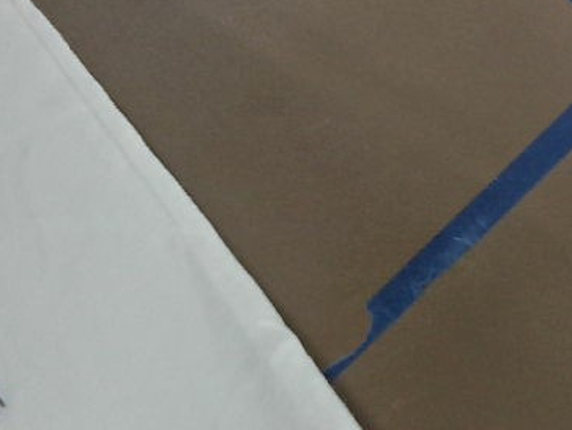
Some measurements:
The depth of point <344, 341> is 231 mm.
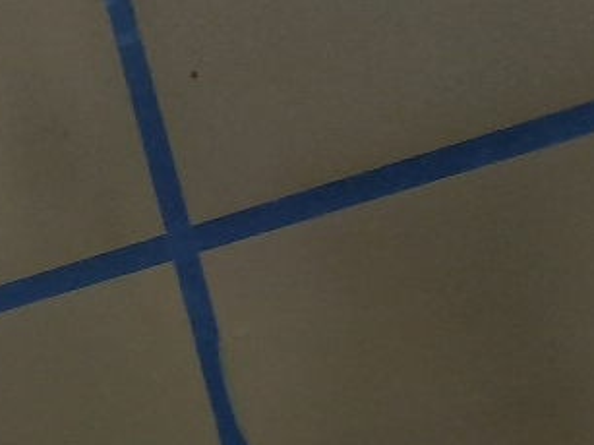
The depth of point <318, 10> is 314 mm.
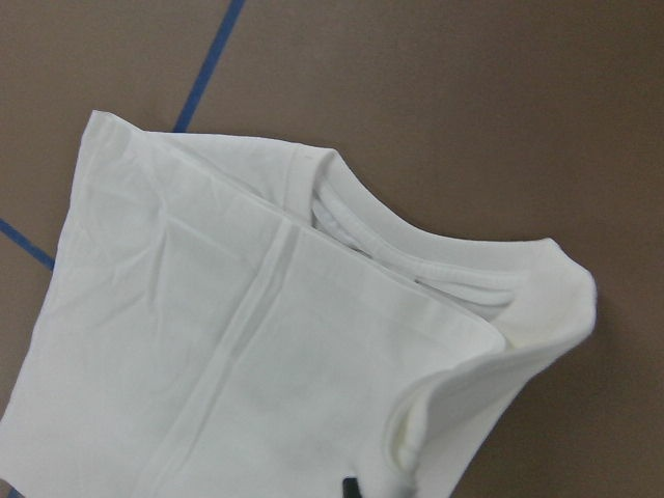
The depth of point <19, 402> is 420 mm.
